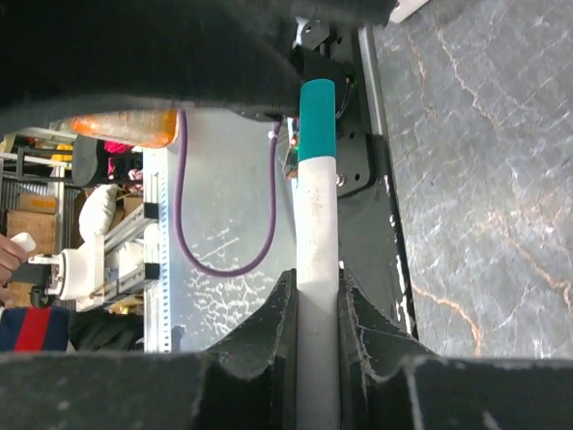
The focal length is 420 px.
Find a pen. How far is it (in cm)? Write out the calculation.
Position in the image: (318, 239)
Edge pixels: (296, 270), (338, 269)
Size in the image = √((338 - 296)² + (270 - 269)²) = 42 px
Real size ≈ 1.2 cm
Distance from the camera = focal length × real size / size in the image = 420 × 1.2 / 42 = 12.0 cm
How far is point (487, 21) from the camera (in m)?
0.296
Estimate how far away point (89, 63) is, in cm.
11.6
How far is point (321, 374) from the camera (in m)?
0.107
